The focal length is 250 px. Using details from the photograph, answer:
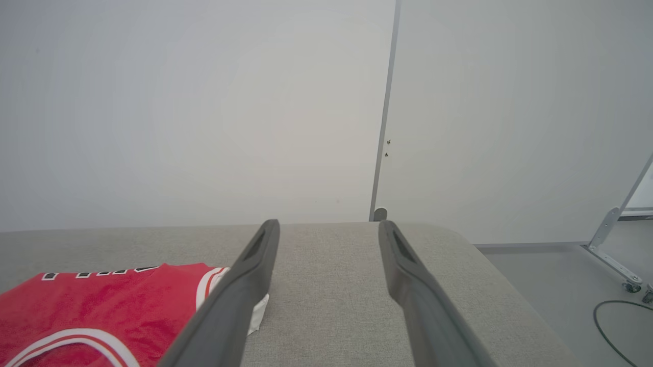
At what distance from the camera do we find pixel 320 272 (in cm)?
39.5

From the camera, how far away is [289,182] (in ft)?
2.288

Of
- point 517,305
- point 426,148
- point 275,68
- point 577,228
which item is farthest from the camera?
point 577,228

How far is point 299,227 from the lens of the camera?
0.524 metres

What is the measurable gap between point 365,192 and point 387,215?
5.98 inches

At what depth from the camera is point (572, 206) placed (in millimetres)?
878

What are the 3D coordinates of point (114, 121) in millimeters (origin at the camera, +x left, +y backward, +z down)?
(488, -571, -143)

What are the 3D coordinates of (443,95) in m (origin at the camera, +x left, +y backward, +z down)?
(-0.317, -0.669, -0.233)

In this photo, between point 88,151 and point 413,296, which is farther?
point 88,151

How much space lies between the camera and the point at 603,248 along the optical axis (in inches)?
38.06

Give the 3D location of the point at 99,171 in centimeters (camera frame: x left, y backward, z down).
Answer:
(56.8, -62.0, -2.8)

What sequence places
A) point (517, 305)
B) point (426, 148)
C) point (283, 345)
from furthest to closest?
point (426, 148) > point (517, 305) > point (283, 345)

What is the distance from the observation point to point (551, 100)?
0.698 metres

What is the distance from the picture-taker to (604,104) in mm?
716

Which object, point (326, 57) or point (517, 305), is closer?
point (517, 305)

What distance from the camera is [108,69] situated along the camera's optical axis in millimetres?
520

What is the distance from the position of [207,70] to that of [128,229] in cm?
37.1

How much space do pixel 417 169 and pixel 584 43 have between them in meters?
0.551

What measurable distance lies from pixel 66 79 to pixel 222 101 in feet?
1.074

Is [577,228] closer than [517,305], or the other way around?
[517,305]

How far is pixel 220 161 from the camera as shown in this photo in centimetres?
65.0

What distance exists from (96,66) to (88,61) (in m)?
0.016

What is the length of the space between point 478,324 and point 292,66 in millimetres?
582
